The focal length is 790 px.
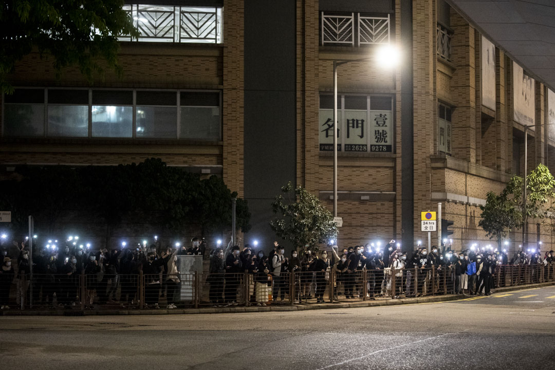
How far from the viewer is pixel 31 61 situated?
123 feet

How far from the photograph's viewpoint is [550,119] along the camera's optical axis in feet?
201

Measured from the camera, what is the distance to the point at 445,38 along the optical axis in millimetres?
44281

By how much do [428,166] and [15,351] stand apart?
99.1 ft

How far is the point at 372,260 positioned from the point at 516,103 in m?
30.5

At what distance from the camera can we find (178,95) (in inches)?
1507

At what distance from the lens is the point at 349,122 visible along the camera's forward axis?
39.5 meters

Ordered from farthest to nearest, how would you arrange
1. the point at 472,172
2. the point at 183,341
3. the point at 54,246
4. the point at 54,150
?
the point at 472,172 > the point at 54,150 > the point at 54,246 > the point at 183,341

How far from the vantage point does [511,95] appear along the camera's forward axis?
170 feet

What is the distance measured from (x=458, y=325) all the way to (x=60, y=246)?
22.3 m

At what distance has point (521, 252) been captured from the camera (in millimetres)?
40188

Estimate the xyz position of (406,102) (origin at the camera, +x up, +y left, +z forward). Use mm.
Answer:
(4146, -6496, 39906)

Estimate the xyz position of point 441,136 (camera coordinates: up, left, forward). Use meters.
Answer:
(2.64, -9.03, 43.69)

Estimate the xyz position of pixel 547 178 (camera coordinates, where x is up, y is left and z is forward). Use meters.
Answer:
(0.42, -16.39, 48.19)

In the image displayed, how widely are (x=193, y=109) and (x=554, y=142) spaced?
35097 millimetres

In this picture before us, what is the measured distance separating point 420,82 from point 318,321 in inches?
977

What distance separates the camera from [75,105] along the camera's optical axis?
124ft

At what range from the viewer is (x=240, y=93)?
38.3 metres

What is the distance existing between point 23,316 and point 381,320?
937 centimetres

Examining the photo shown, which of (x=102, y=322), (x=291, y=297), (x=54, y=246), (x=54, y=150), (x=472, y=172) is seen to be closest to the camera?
(x=102, y=322)

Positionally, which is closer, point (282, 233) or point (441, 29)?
point (282, 233)

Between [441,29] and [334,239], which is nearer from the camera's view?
[334,239]

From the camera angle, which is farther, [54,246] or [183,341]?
[54,246]
